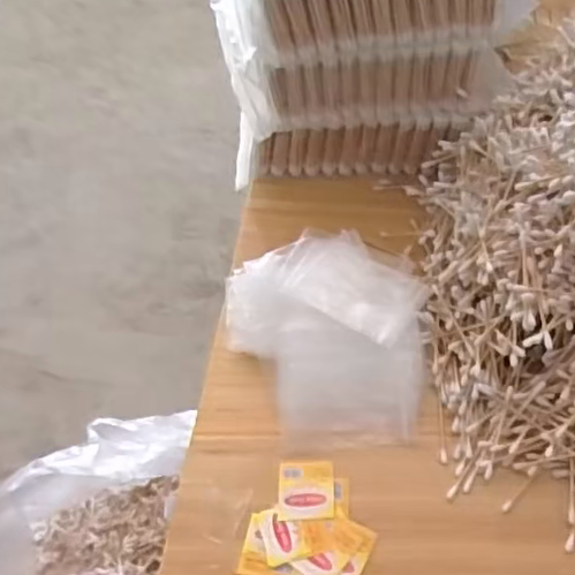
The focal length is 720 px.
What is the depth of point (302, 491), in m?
0.488
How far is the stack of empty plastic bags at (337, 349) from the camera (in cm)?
55.7
